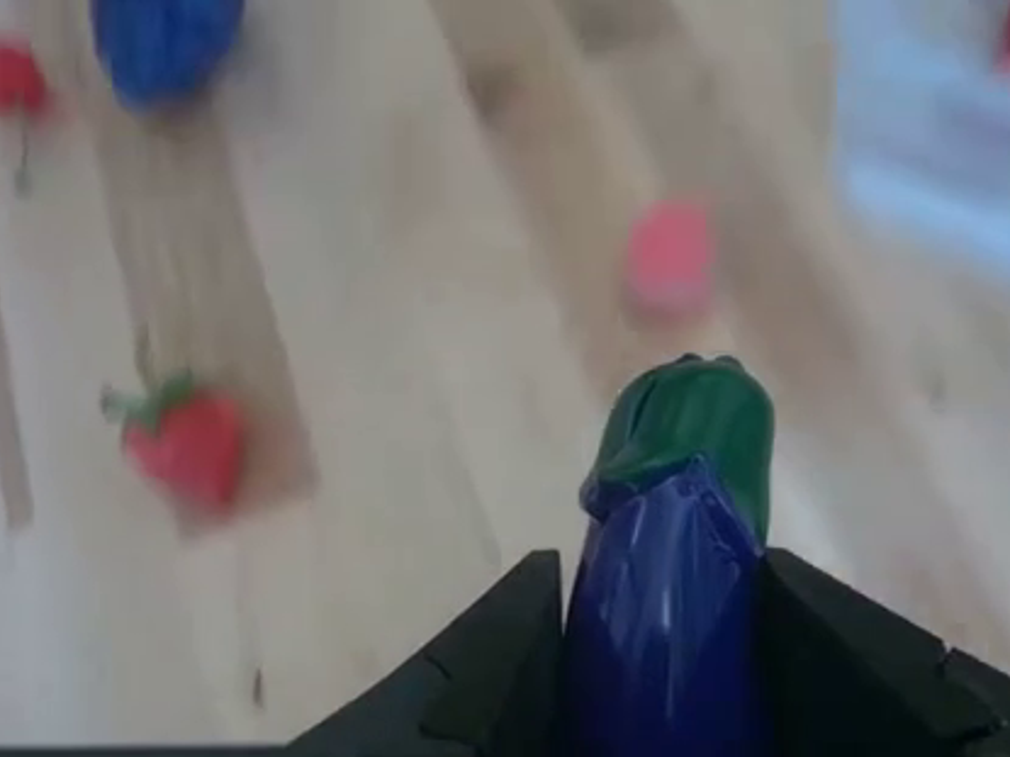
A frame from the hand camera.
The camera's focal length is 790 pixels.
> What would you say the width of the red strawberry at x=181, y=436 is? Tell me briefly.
I'd say 3.0 centimeters.
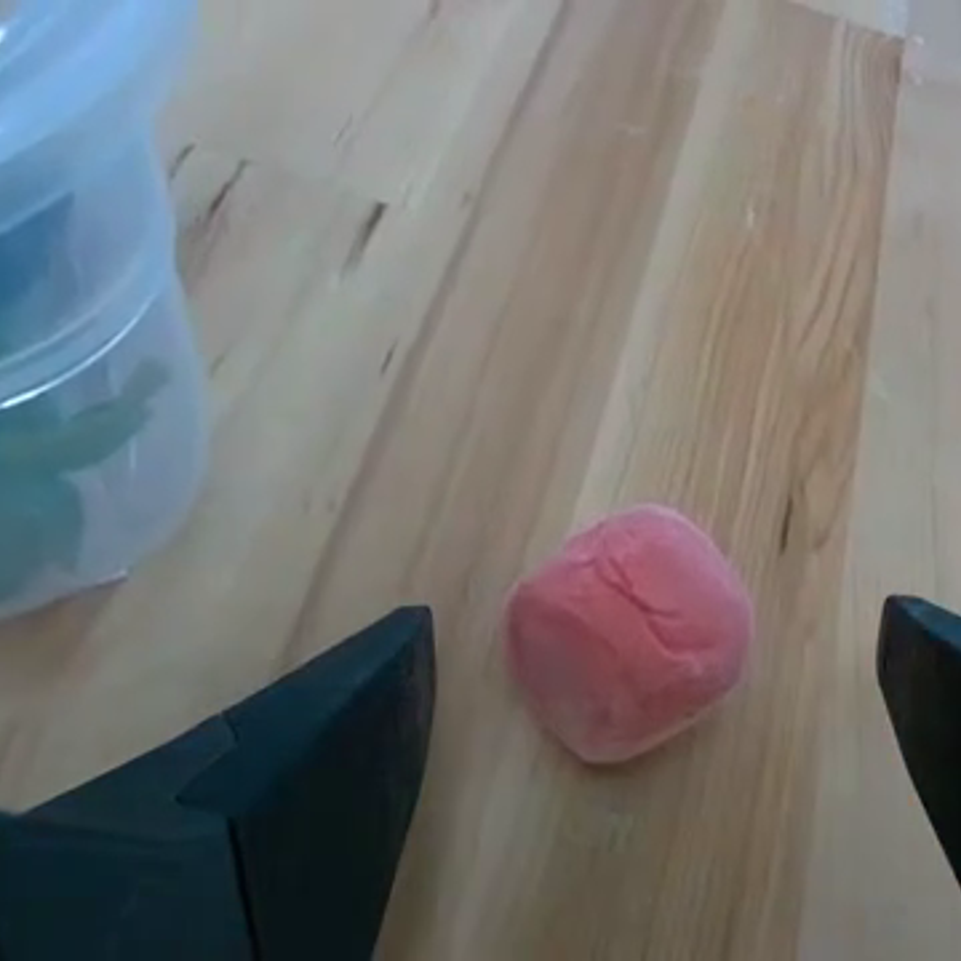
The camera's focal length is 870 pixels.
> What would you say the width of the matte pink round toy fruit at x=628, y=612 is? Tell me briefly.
I'd say 3.2 centimeters.
